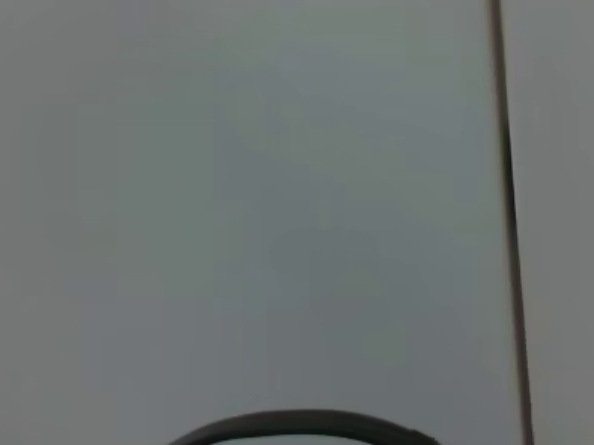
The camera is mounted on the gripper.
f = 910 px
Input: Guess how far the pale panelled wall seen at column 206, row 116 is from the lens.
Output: 44.7 cm.
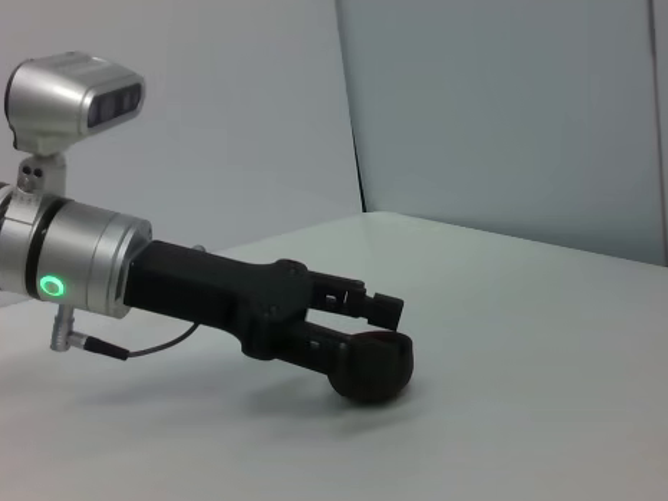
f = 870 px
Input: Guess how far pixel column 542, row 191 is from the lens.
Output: 75.6 cm.
